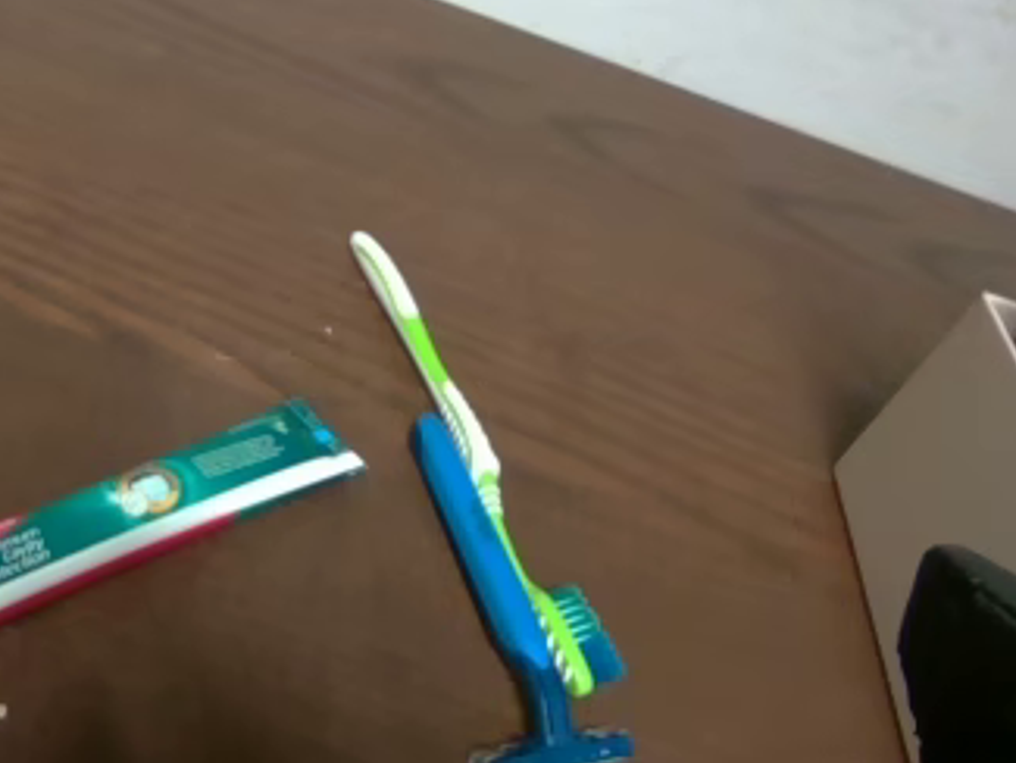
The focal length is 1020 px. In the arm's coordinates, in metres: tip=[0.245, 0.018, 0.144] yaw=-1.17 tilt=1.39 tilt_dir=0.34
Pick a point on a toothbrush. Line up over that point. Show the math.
Toothbrush: pixel (573, 636)
Going straight down, the gripper lands: below the picture
Gap right in the picture ~ 0.096 m
Gap up in the picture ~ 0.101 m
Picture right, in the arm's axes = (cos(yaw), sin(yaw)) = (cos(-1.17), sin(-1.17)) = (0.390, -0.921)
Picture up, in the arm's axes = (-sin(yaw), cos(yaw)) = (0.921, 0.390)
Move = gap right * picture right + gap up * picture up = 0.096 * (0.390, -0.921) + 0.101 * (0.921, 0.390) = (0.130, -0.049) m
Target = tip + move = (0.245, 0.018) + (0.130, -0.049) = (0.375, -0.031) m
Length of the move = sqrt(0.130**2 + (-0.049)**2) = 0.139 m
Lined up before moving (within 0.02 m)? 0.139 >= 0.02, so no
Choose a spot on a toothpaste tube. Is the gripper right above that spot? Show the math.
Toothpaste tube: pixel (60, 545)
Going straight down, the gripper lands: below the picture
Gap right in the picture ~ -0.040 m
Gap up in the picture ~ 0.093 m
Picture right, in the arm's axes = (cos(yaw), sin(yaw)) = (cos(-1.17), sin(-1.17)) = (0.390, -0.921)
Picture up, in the arm's axes = (-sin(yaw), cos(yaw)) = (0.921, 0.390)
Move = gap right * picture right + gap up * picture up = -0.040 * (0.390, -0.921) + 0.093 * (0.921, 0.390) = (0.070, 0.073) m
Target = tip + move = (0.245, 0.018) + (0.070, 0.073) = (0.315, 0.091) m
Length of the move = sqrt(0.070**2 + 0.073**2) = 0.101 m
Lined up (within 0.02 m)? 0.101 >= 0.02, so no
